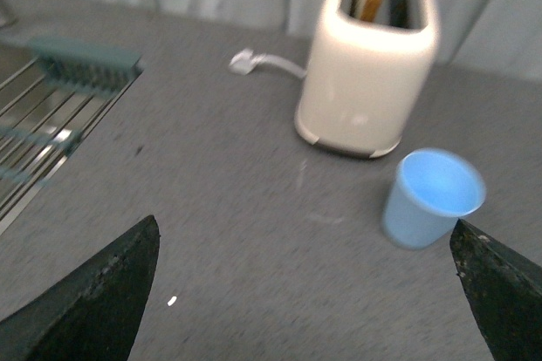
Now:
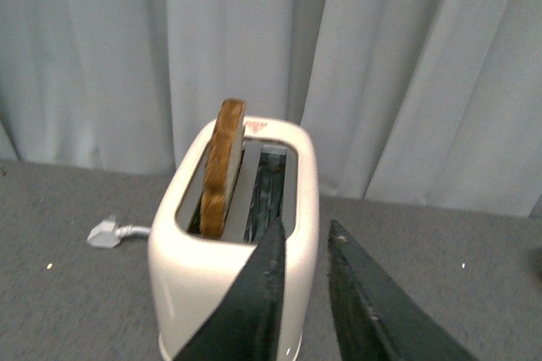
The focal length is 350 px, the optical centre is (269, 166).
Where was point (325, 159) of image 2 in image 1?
hidden
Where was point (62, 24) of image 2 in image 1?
out of view
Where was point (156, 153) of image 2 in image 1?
[275, 7]
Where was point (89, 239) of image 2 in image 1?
[232, 63]
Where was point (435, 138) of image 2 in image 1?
[536, 1]
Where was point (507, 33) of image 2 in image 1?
out of view
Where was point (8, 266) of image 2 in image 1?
[176, 76]
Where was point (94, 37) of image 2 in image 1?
out of view
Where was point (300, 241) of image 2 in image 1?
[428, 36]
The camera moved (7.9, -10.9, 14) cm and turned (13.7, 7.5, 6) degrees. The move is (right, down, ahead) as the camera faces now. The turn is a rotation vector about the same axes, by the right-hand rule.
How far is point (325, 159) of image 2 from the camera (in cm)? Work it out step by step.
Match in image 1: hidden, so can't triangulate
Estimated depth: about 51.9 cm
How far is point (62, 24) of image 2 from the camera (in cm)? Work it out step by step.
Match in image 1: out of view, so can't triangulate
Estimated depth: about 45.4 cm
